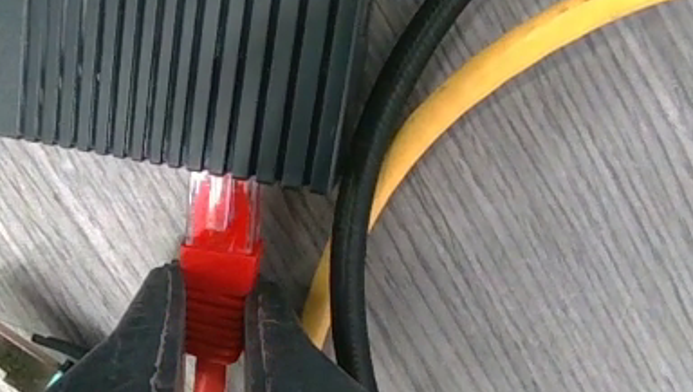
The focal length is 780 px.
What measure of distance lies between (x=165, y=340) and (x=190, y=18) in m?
0.048

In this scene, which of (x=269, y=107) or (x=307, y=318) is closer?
(x=269, y=107)

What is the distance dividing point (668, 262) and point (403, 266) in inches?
1.78

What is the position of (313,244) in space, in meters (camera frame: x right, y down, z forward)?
(-0.007, 0.009, 0.147)

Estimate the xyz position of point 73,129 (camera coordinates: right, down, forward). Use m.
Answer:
(-0.044, -0.011, 0.120)

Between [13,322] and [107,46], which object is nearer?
[107,46]

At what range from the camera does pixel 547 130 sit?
0.139 m

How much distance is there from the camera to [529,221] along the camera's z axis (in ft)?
0.470

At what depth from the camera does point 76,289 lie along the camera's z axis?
153 millimetres

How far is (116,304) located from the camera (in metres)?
0.153

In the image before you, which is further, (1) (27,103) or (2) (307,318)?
(2) (307,318)

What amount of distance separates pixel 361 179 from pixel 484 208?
25mm

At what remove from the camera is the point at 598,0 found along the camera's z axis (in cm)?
11.8

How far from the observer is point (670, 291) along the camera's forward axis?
145 mm

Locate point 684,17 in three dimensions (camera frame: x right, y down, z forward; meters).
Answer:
(0.053, -0.029, 0.133)

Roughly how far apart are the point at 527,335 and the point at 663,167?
0.037 meters

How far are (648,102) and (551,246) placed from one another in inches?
1.14

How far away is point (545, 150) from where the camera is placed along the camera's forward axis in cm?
14.0

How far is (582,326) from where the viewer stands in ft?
0.484

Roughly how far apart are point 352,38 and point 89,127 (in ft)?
0.143

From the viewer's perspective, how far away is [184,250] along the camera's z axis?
0.127 metres
